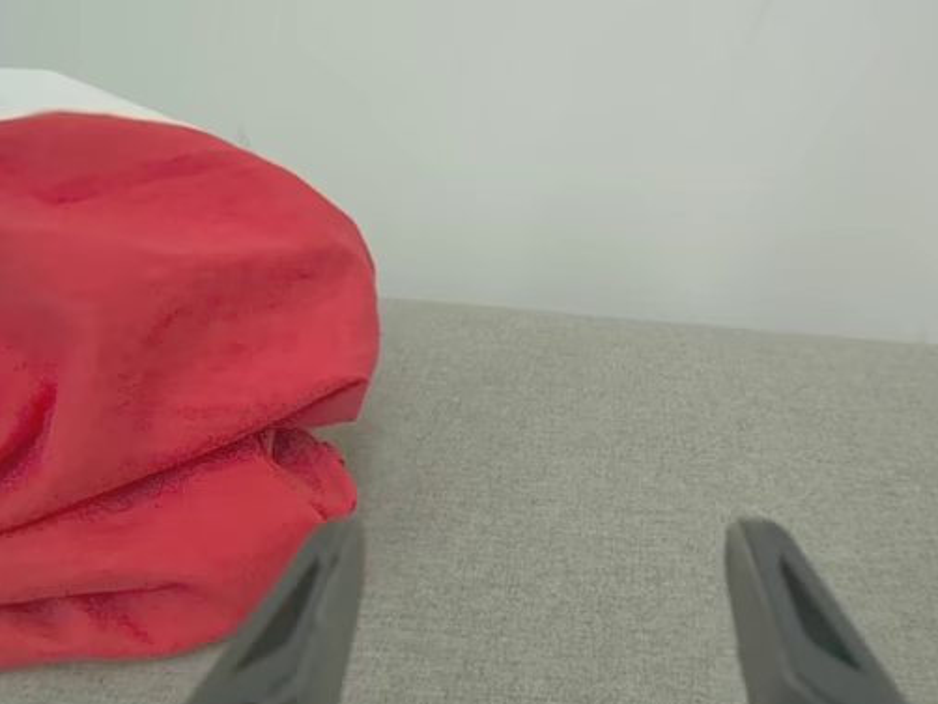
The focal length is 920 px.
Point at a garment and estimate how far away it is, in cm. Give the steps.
Pixel: (34, 480)
Edges: (28, 661), (48, 90)
Size in pixels = sqrt((48 - 28)^2 + (661 - 90)^2) = 571 px
True size: about 14.7 cm
Depth = focal length * true size / size in pixels = 920 * 14.7 / 571 = 23.7 cm
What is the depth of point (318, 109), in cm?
55.1
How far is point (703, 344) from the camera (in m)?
0.412
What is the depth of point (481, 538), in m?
0.284
